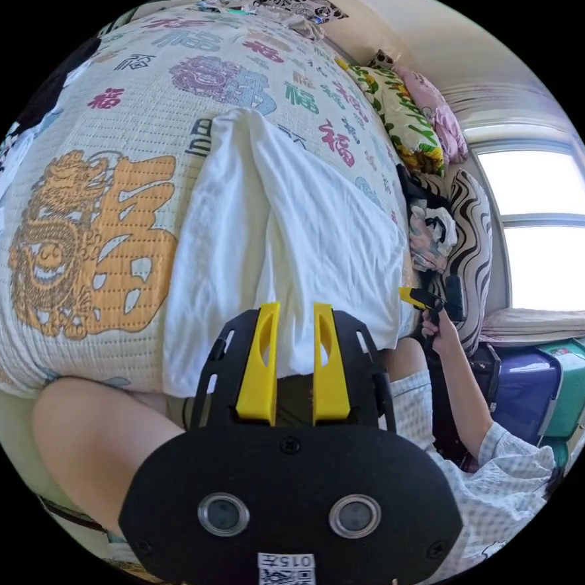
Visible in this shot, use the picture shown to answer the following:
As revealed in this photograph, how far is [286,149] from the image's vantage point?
230 mm

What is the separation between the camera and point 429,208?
0.63 meters

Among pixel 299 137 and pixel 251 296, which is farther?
pixel 299 137

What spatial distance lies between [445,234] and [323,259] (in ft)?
2.08

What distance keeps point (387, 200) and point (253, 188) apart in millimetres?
460

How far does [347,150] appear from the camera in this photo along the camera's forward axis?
1.136 feet

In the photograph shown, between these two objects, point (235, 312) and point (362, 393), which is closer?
point (362, 393)

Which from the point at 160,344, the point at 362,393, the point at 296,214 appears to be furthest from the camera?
the point at 296,214

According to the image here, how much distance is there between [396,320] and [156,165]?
21.48 inches

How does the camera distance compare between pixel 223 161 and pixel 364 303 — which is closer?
pixel 223 161

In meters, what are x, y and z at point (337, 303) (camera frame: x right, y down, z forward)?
(0.070, 0.016, 0.281)

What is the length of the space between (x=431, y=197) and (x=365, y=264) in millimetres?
741

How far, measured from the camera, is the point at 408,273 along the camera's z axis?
0.57 m

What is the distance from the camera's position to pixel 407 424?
310mm

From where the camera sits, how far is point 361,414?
0.183ft

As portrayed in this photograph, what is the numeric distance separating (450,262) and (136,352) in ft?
3.05

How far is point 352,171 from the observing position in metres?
0.35

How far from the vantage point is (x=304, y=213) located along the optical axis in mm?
246

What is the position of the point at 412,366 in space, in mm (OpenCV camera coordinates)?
(351, 212, 449)

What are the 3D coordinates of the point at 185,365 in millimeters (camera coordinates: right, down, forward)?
(-96, 65, 144)

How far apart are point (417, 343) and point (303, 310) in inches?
20.59

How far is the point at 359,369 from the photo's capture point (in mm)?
73

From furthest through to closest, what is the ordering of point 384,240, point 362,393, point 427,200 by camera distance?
point 427,200 → point 384,240 → point 362,393
